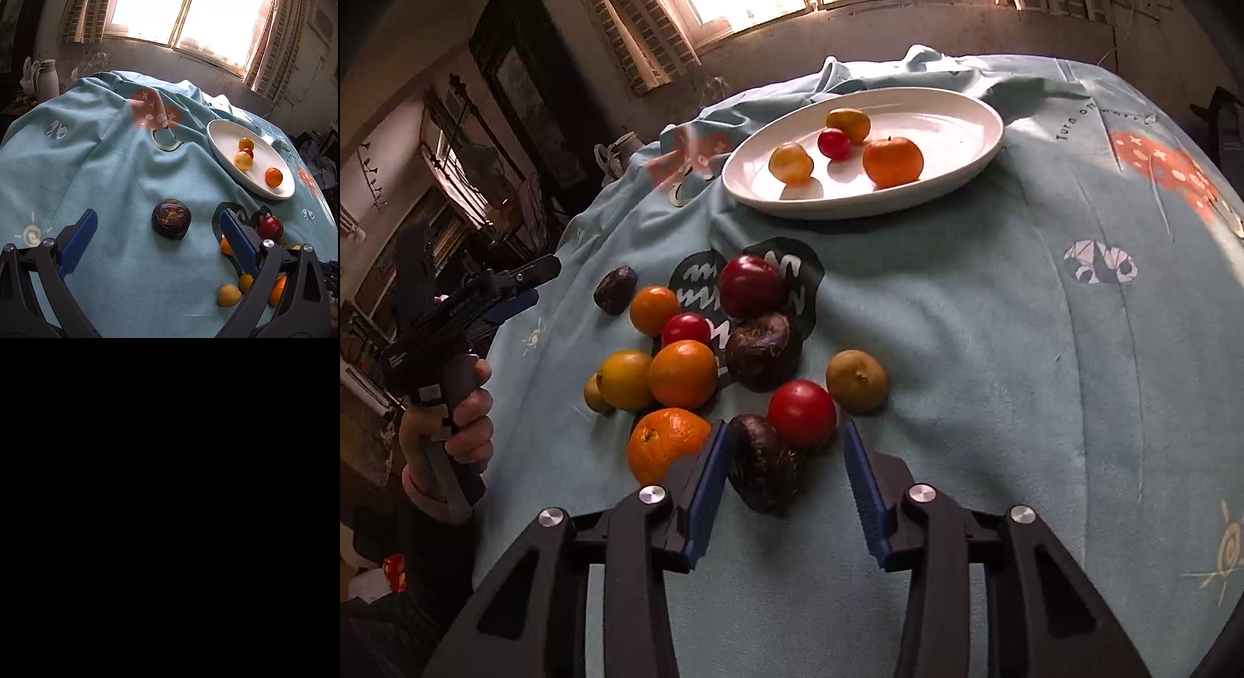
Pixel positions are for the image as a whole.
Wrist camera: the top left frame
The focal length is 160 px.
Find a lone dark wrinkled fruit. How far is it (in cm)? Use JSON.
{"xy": [171, 222], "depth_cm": 16.0}
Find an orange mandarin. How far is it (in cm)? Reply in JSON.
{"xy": [273, 177], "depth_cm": 26.6}
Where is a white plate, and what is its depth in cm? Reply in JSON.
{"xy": [220, 138], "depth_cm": 35.5}
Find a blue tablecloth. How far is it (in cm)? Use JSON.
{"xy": [80, 161], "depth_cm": 19.3}
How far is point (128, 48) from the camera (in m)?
0.851
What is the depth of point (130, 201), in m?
0.179
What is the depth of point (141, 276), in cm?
12.8
